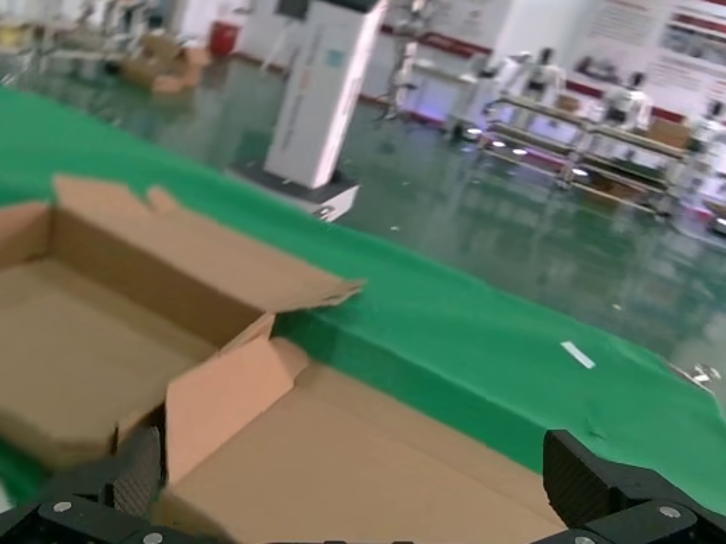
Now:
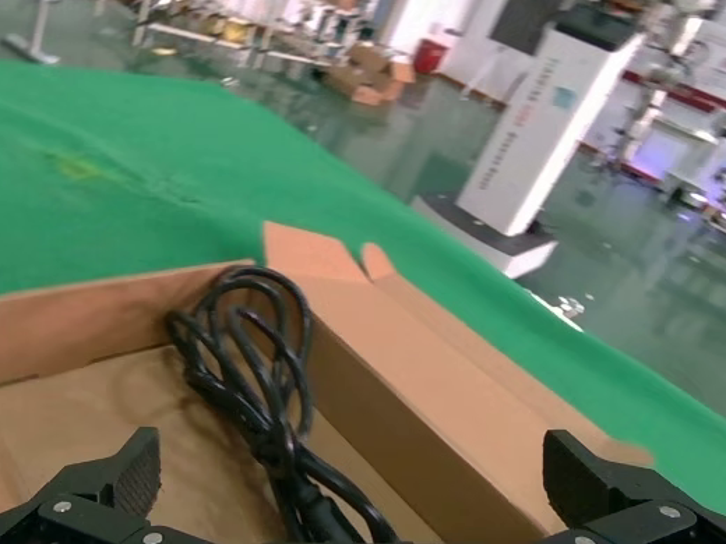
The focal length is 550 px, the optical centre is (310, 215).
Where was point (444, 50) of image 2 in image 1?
[237, 30]
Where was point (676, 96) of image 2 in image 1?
[441, 48]
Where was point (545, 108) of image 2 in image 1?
[321, 69]
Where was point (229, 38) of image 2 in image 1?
[4, 42]
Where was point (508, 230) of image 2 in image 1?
[314, 183]
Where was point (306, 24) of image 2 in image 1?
[89, 19]
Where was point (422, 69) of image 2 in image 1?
[219, 50]
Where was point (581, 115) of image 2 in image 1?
[353, 71]
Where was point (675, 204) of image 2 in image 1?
[457, 140]
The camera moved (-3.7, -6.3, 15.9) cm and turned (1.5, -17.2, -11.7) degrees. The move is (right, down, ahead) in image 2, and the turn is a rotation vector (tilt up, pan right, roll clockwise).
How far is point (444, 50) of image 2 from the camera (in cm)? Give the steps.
In image 1: (237, 30)
Lens distortion: small
With the camera's turn undone = (237, 30) rotated by (-1.5, 17.2, 11.7) degrees = (440, 49)
Shift in x = 440 - 444 = -4 px, too small to triangulate
Depth ≈ 664.4 cm
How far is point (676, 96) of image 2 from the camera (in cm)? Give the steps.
In image 1: (441, 48)
Lens distortion: small
With the camera's turn undone = (441, 48) rotated by (-1.5, 17.2, 11.7) degrees = (668, 94)
Shift in x = 668 - 676 = -8 px, too small to triangulate
Depth ≈ 532.3 cm
